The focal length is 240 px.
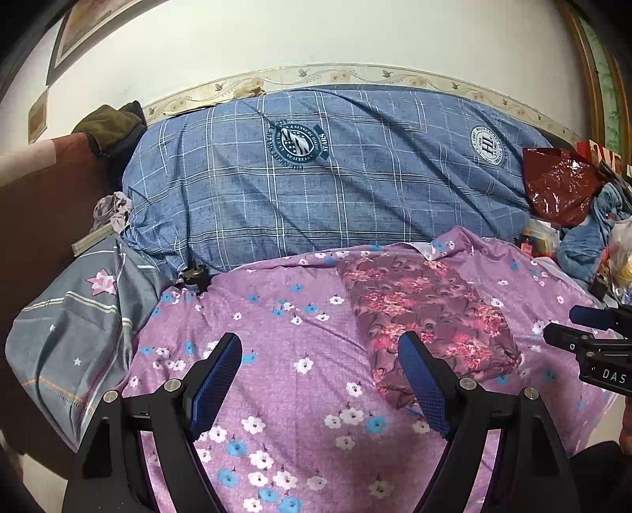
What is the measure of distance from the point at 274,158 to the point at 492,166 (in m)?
0.551

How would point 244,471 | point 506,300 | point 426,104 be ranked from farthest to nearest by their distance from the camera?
point 426,104, point 506,300, point 244,471

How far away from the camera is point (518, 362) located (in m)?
0.255

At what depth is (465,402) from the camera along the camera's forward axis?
0.062m

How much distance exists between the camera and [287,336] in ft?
1.231

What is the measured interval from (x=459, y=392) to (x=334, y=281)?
41.7 cm

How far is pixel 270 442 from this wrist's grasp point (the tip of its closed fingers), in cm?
18.8

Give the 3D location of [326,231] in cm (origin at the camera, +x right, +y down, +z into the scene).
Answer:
(1.5, -7.8, 50.6)

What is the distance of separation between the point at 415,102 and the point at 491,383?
2.024 ft

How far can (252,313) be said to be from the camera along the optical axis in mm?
434

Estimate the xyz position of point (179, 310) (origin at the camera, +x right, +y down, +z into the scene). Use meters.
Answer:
(-0.275, 0.080, 0.429)

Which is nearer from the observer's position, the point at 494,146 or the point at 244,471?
the point at 244,471

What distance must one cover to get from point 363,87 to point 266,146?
0.336 m

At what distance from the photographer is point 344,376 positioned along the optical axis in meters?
0.298

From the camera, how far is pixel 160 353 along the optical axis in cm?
32.8

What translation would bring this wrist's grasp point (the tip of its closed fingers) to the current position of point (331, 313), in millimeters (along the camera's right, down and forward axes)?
(20, 39, 286)

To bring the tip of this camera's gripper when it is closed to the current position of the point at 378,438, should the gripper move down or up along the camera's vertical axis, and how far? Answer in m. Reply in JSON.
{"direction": "down", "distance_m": 0.150}

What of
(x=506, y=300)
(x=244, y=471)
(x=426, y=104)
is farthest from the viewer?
(x=426, y=104)

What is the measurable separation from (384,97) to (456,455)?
64.5 centimetres

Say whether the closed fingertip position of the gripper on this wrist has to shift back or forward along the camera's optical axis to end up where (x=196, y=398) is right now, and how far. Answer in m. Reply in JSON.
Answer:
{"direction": "back", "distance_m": 0.064}

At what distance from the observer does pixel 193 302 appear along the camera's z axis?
0.455 metres

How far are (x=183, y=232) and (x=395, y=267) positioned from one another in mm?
450

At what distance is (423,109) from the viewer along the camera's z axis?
1.578 feet

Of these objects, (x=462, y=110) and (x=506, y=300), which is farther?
(x=462, y=110)

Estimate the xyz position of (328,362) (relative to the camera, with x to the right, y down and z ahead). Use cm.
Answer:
(1.2, 12.7, 32.1)

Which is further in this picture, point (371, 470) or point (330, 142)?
point (330, 142)

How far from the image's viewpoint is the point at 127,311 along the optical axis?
0.367m
